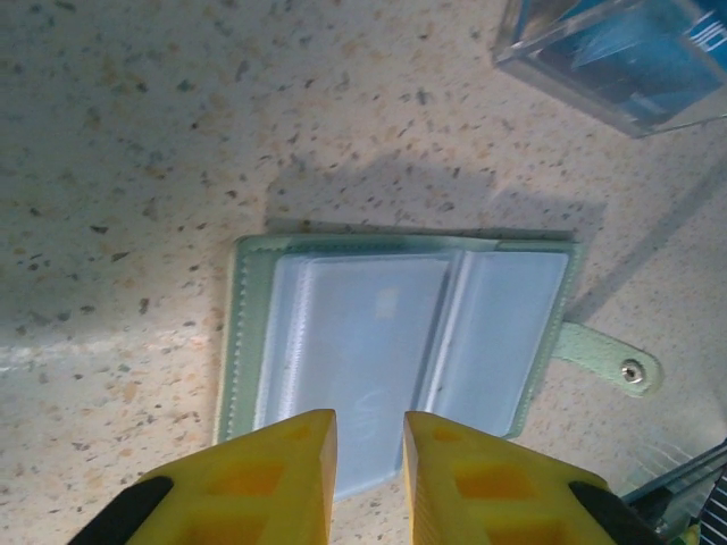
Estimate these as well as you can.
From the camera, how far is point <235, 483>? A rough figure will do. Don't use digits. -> Seventy-two millimetres.
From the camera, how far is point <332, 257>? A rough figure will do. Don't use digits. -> One hundred twenty-four millimetres.
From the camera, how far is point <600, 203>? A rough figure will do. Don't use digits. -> Two hundred three millimetres.
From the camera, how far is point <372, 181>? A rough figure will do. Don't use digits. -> One hundred thirty-three millimetres.
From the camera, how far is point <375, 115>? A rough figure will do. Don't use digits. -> One hundred twenty-six millimetres.
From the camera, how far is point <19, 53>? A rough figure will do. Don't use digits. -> Eighty-two millimetres.
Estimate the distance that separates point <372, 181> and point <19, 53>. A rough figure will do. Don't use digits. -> Eighty-five millimetres.
